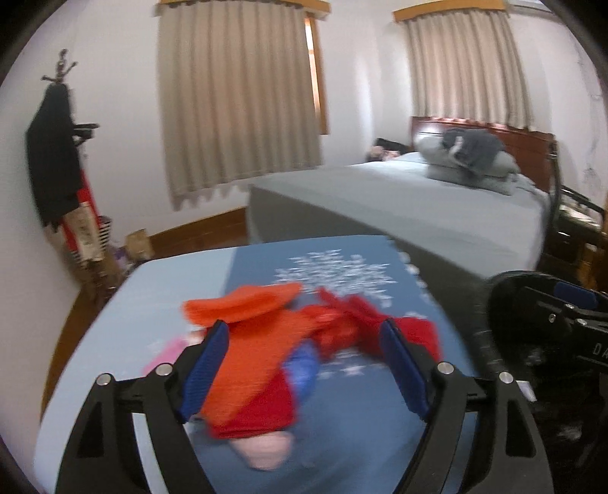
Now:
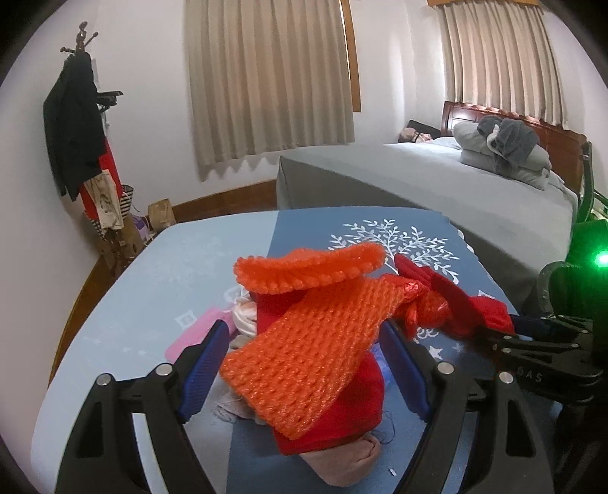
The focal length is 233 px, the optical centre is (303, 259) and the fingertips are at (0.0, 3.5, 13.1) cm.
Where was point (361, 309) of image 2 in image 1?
[276, 337]
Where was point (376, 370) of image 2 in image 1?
[285, 383]
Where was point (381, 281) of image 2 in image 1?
[298, 313]
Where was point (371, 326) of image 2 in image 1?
[284, 349]
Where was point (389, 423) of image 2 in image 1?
[305, 424]
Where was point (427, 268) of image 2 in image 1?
[355, 295]
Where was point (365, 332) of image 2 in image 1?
[278, 354]
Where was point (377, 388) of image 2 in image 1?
[285, 395]
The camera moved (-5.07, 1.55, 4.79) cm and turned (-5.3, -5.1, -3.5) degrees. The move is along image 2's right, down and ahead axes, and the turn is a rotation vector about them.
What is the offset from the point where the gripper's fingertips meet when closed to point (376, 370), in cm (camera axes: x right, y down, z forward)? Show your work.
Same point in image 1: (285, 383)
Lens distortion: too large to triangulate
Depth ≈ 12.9 cm
Right of the camera ≈ 4.5 cm
Down from the camera ≈ 7.0 cm
Offset = (right, down, depth) − fingertips = (4.5, 7.0, 12.9) − (0.0, 3.5, 13.1) = (4.5, 3.5, -0.2) cm
If I closed now, would that point be between the fingertips? no
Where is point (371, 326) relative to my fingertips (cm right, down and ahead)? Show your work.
Same point in image 1: (284, 349)
Lens distortion: too large to triangulate
Depth ≈ 13.8 cm
Right of the camera ≈ 4.3 cm
Down from the camera ≈ 4.2 cm
Offset = (right, down, depth) − fingertips = (4.3, 4.2, 13.8) − (0.0, 3.5, 13.1) = (4.3, 0.7, 0.7) cm
If I closed now, would that point be between the fingertips? maybe
